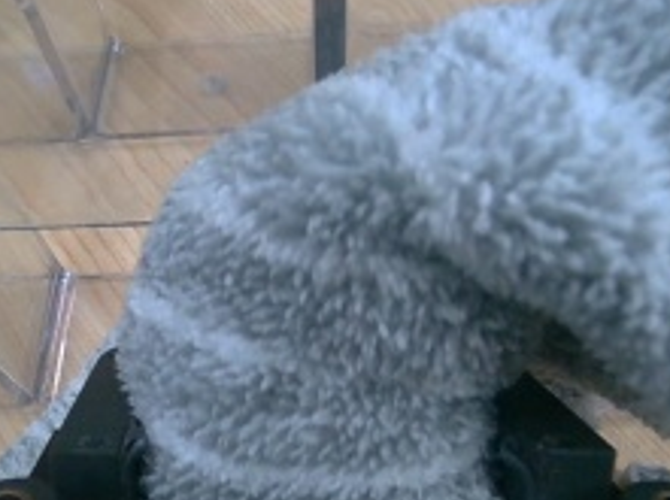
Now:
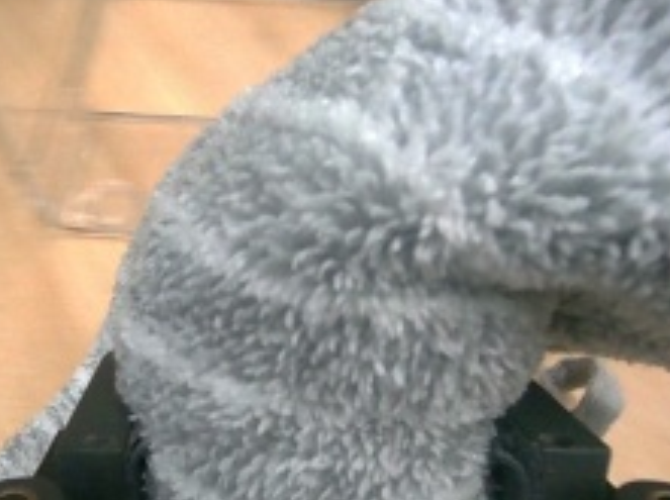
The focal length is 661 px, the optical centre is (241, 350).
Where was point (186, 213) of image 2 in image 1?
moved
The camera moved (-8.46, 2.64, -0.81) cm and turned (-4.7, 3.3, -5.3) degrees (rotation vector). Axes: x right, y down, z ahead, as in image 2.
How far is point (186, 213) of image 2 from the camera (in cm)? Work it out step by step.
In image 1: it moved, so can't triangulate
Depth by eye ≈ 7.6 cm
